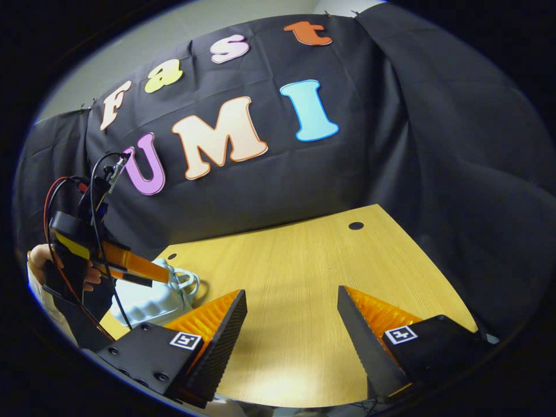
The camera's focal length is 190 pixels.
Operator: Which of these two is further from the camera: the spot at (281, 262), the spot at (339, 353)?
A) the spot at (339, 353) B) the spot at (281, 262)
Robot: B
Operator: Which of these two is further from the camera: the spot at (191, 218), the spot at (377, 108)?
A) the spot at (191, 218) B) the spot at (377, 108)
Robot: A
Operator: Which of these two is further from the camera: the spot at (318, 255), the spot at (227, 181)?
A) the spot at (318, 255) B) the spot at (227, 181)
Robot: B
